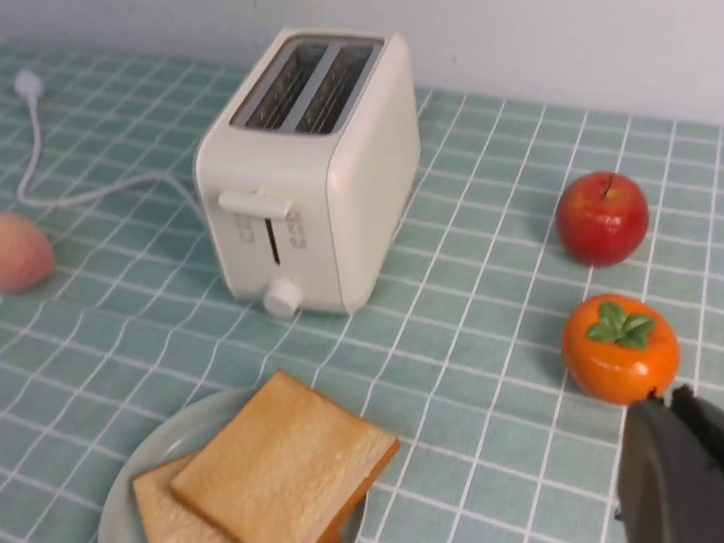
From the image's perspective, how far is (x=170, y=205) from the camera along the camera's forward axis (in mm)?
766

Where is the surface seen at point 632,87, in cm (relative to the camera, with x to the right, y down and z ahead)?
(30.4, -20.7, 76.1)

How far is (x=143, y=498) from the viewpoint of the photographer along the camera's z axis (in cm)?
46.3

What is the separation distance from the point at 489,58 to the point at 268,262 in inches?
16.45

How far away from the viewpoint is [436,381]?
0.549m

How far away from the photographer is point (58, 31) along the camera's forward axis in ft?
3.575

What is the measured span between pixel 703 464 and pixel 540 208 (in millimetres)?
614

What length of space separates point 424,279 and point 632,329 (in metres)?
0.202

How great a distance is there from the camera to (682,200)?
660 mm

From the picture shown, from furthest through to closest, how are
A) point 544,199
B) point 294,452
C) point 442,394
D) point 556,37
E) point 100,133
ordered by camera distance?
point 100,133 > point 556,37 > point 544,199 > point 442,394 > point 294,452

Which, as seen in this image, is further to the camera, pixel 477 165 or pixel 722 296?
pixel 477 165

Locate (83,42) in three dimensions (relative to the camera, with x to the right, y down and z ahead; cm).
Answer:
(-42.6, -35.1, 108.7)

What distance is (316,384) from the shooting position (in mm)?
560

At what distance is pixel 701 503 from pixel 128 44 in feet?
3.630

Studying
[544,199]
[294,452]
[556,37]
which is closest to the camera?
[294,452]

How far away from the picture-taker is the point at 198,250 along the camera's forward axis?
0.704 metres

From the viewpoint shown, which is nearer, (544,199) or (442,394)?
(442,394)

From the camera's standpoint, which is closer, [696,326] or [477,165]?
[696,326]

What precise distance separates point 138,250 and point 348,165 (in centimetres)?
31.1

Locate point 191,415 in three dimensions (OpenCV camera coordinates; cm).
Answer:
(-13.3, 11.3, 54.3)

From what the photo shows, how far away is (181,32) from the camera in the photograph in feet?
3.253

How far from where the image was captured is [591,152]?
73.4 cm

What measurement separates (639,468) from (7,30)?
127.6 cm
